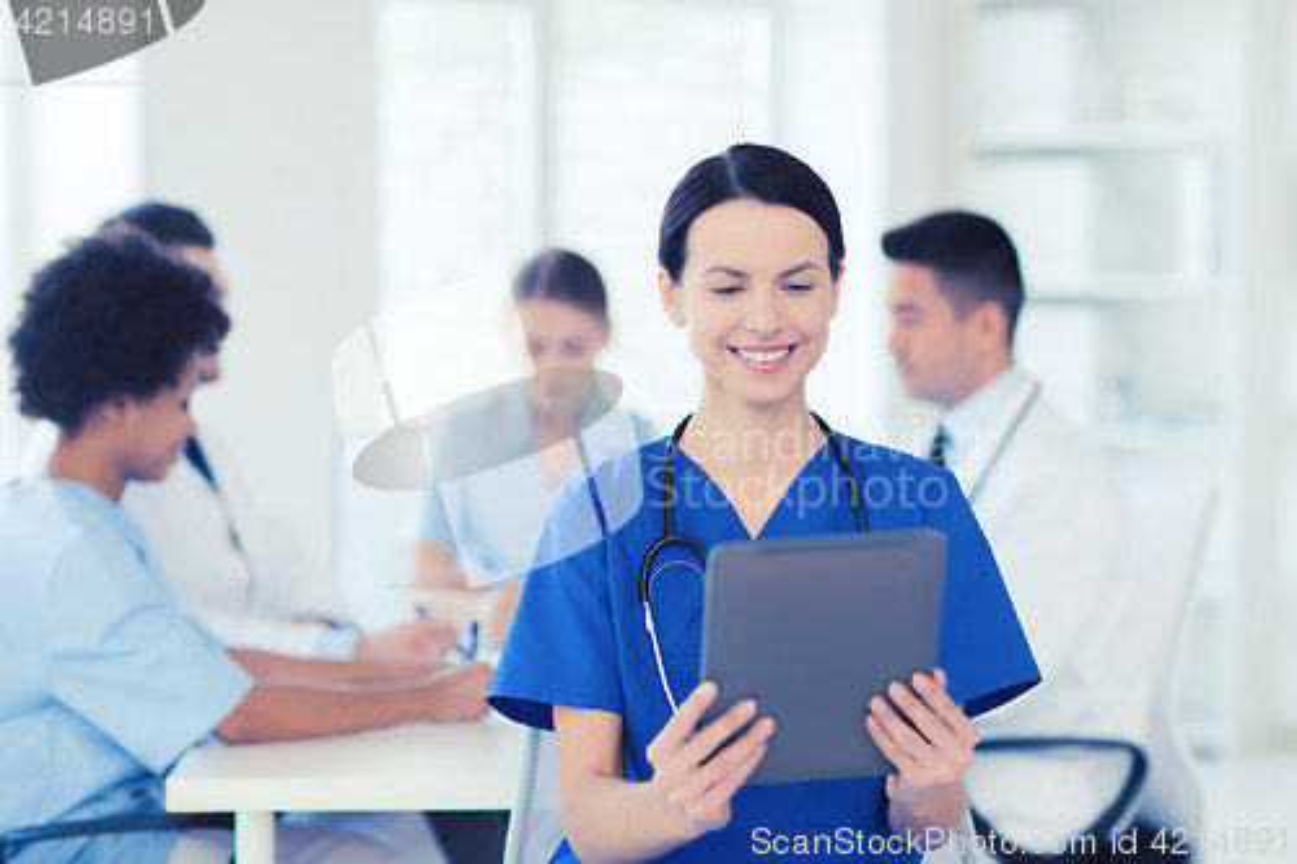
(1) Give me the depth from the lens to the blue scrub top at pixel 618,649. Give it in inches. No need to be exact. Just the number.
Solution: 66
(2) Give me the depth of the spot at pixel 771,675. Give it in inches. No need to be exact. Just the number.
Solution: 57
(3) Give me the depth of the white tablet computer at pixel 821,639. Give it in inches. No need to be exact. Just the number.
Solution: 57
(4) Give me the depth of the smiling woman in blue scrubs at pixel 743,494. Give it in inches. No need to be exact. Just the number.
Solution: 68
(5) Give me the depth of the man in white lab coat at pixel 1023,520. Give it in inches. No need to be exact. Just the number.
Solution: 87
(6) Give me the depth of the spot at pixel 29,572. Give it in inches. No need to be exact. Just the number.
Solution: 76
